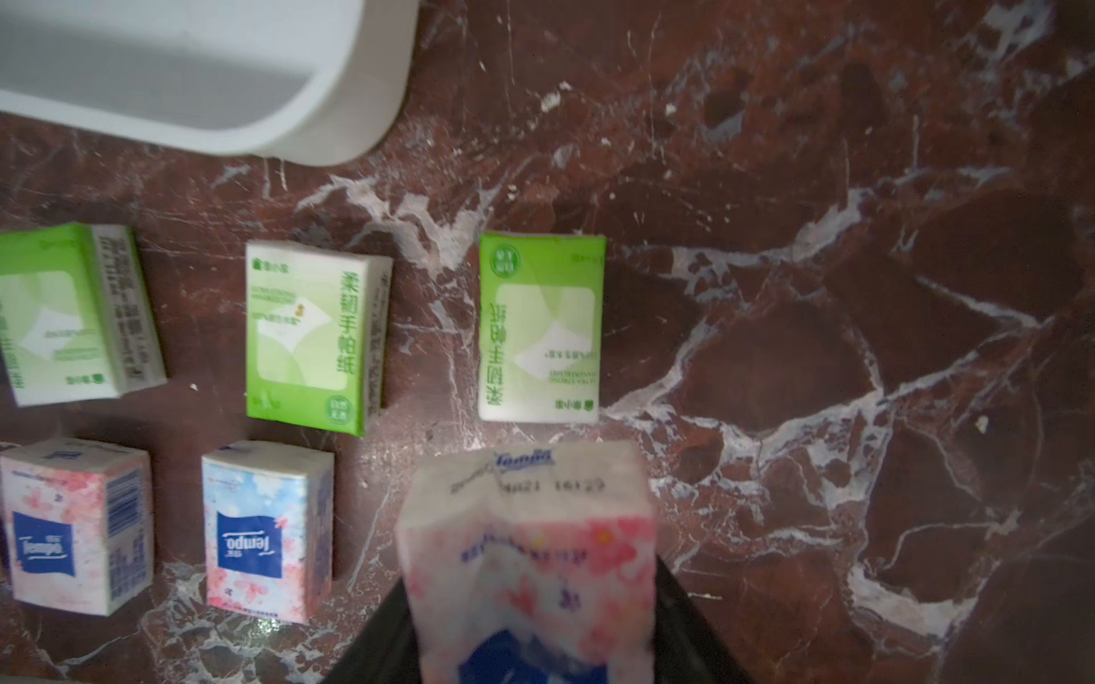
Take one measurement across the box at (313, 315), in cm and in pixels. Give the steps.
Actual size ~ 7.2 cm
Opposite edges: (305, 425), (319, 250)
Apparent size = sqrt((319 - 305)**2 + (425 - 250)**2) = 176 px
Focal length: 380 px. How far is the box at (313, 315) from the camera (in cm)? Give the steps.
Distance = focal length * actual size / apparent size = 380 * 7.2 / 176 = 15.5 cm
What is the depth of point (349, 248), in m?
0.186
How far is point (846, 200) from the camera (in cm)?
16.9
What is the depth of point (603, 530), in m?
0.067
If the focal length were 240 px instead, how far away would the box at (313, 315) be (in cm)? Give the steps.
Distance = focal length * actual size / apparent size = 240 * 7.2 / 176 = 9.8 cm
